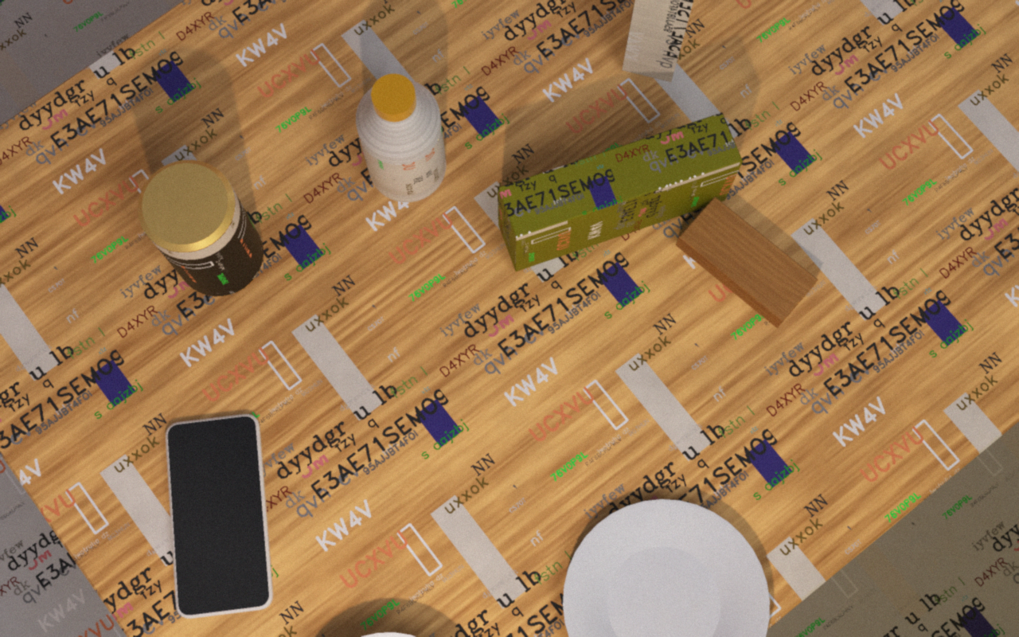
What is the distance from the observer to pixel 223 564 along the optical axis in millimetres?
992

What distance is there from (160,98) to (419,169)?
0.23 m

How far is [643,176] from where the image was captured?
0.98m

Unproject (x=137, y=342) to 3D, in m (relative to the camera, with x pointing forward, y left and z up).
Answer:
(1.041, 0.278, -0.018)

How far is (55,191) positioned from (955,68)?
708 millimetres

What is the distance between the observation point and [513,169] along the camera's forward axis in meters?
1.07

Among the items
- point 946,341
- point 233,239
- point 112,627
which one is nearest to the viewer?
point 233,239

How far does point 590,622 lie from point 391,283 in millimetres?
290

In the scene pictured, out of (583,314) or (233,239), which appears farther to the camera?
(583,314)

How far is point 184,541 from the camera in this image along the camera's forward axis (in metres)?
1.00

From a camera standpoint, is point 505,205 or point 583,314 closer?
point 505,205

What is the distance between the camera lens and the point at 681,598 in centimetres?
99.1

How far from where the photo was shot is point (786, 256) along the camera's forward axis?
1.03 metres

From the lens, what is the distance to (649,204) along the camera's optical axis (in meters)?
1.01

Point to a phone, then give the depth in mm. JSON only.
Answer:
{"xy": [218, 516], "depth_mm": 1001}

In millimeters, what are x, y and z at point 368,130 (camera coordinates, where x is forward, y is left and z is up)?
(971, 99, 131)

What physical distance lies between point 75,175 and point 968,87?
0.70m

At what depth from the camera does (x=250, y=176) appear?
1.07 metres

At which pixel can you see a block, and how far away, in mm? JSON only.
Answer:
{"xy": [746, 262], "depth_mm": 1034}
